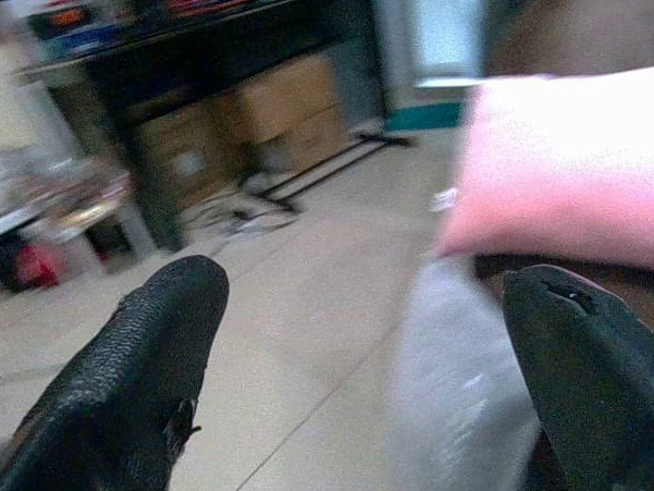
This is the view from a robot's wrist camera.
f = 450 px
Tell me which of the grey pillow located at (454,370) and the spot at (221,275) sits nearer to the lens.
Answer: spot at (221,275)
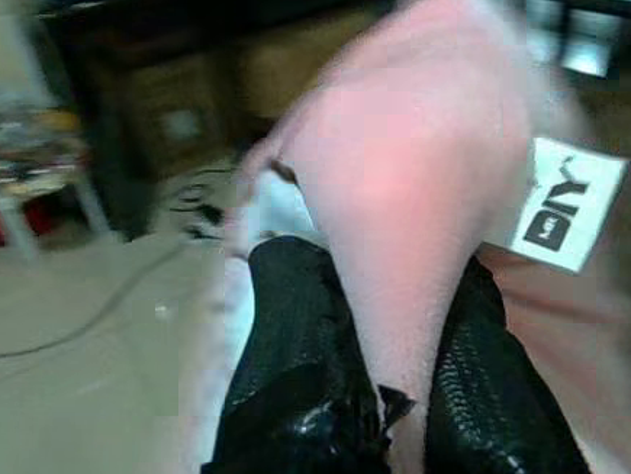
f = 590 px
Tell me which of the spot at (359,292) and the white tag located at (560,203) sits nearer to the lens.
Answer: spot at (359,292)
